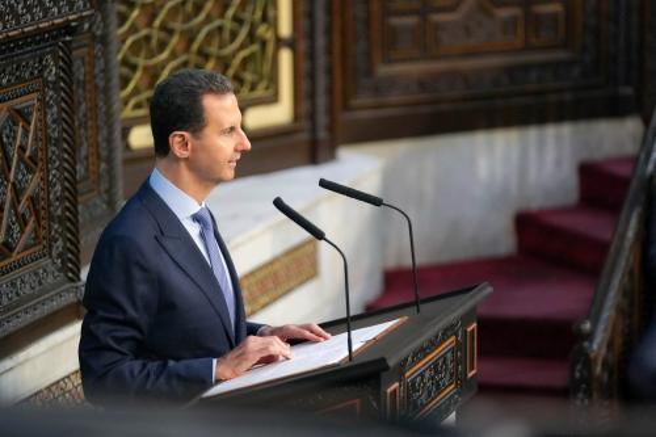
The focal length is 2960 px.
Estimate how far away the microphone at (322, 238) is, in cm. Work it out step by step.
Edges: (273, 198), (352, 358)
Real size parallel to the image plane ≈ 35.2 cm
Size in the image = √((352 − 273)² + (358 − 198)²) = 178 px
Depth = focal length × real size / size in the image = 2960 × 35.2 / 178 = 585.3 cm
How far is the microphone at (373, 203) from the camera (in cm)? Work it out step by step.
Edges: (318, 180), (419, 309)
Real size parallel to the image plane ≈ 34.7 cm
Size in the image = √((419 − 318)² + (309 − 180)²) = 164 px
Depth = focal length × real size / size in the image = 2960 × 34.7 / 164 = 626.3 cm
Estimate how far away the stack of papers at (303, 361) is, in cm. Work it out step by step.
Edges: (201, 396), (406, 317)
Real size parallel to the image plane ≈ 43.6 cm
Size in the image = √((406 − 201)² + (396 − 317)²) = 220 px
Depth = focal length × real size / size in the image = 2960 × 43.6 / 220 = 586.6 cm
